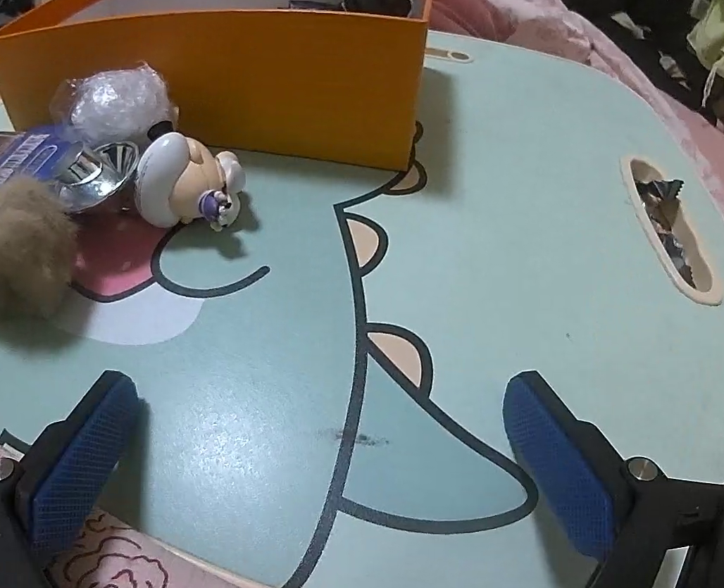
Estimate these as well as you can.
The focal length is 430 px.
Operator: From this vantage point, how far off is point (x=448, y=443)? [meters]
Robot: 0.11 meters
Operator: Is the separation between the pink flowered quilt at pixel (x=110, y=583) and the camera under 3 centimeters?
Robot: no
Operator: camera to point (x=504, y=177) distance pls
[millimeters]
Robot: 181 millimeters
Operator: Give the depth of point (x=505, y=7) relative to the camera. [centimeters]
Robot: 49 centimeters
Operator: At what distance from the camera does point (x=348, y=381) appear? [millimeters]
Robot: 120 millimeters
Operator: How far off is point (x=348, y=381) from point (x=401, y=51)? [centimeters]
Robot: 11 centimeters
